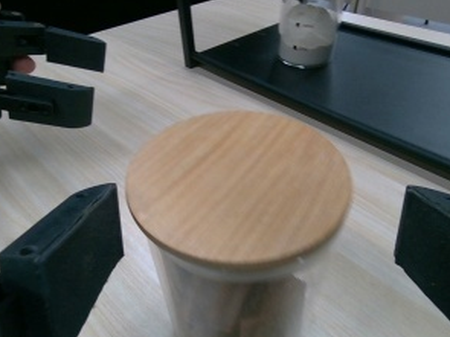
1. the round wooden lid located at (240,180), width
Approximately 6.4cm.
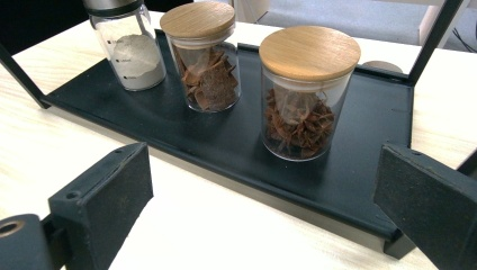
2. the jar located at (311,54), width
Approximately 5.8cm.
